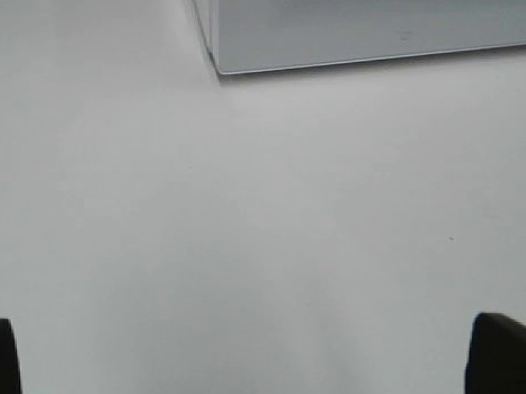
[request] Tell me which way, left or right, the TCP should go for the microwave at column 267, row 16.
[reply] Right.
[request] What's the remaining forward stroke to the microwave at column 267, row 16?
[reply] ~15.5 in.
